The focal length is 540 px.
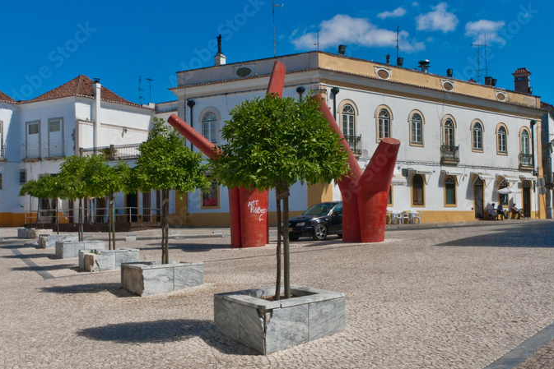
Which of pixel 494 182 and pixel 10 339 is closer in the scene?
pixel 10 339

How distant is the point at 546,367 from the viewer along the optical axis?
13.6ft

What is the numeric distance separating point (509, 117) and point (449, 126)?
577 cm

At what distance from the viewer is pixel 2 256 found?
15102 mm

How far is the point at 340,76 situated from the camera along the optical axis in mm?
29375

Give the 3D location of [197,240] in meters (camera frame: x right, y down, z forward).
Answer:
(-2.99, 2.10, 20.11)

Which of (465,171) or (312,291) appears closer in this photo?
(312,291)

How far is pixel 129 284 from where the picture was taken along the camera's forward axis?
8555 mm

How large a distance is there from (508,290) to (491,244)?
7.31 metres

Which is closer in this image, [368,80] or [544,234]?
[544,234]

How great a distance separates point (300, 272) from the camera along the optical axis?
10.1 meters

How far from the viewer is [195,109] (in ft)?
102

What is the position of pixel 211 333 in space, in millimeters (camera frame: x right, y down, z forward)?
(-696, 1572, 5636)

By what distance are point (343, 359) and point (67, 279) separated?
708cm

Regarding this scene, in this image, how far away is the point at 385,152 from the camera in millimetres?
14917

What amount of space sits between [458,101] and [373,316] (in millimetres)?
30971

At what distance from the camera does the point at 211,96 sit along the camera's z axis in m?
30.7

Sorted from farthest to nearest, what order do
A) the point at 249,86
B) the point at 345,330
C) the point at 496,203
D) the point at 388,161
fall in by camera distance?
the point at 496,203 → the point at 249,86 → the point at 388,161 → the point at 345,330

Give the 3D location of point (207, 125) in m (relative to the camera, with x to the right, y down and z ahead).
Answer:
(-3.93, -3.36, 30.83)

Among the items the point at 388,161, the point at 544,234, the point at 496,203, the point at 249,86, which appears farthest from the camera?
the point at 496,203

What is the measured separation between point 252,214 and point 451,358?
11.2 m

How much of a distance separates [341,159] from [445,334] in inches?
80.4

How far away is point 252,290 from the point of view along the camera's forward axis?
5879 millimetres
